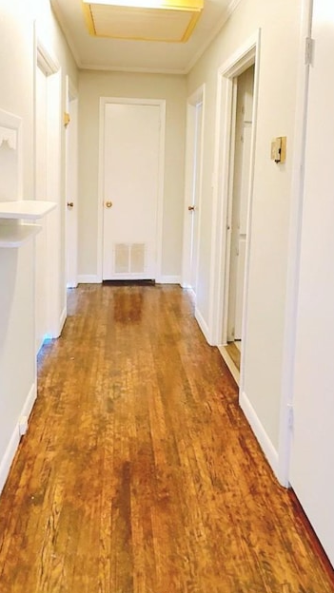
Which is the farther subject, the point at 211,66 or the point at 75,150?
the point at 75,150

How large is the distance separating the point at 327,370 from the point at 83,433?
128cm

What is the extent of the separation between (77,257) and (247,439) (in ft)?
9.35

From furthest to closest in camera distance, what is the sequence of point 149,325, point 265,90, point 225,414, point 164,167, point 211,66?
1. point 164,167
2. point 149,325
3. point 211,66
4. point 225,414
5. point 265,90

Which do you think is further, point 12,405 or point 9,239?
point 12,405

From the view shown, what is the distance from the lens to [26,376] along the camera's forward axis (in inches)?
88.4

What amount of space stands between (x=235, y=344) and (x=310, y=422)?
167 centimetres

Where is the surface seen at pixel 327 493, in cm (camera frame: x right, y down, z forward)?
(54, 63, 157)

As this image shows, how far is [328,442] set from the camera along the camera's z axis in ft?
4.98

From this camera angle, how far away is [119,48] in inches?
126

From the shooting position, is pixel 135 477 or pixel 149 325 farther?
pixel 149 325

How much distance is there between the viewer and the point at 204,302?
11.5ft

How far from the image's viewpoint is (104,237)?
14.6 ft

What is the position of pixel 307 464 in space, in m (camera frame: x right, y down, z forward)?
(0.52, 0.59, 1.71)

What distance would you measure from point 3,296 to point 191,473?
1.12 metres

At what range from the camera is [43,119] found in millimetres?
2529

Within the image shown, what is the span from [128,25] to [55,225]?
4.99 ft

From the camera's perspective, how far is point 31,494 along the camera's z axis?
1.87m

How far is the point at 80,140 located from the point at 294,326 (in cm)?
322

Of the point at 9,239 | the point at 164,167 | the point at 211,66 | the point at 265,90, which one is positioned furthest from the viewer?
the point at 164,167

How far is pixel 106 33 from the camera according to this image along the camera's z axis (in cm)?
271

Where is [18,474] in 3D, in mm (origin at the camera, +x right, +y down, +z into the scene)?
(-632, 716, 1966)

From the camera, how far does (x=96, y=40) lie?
298cm
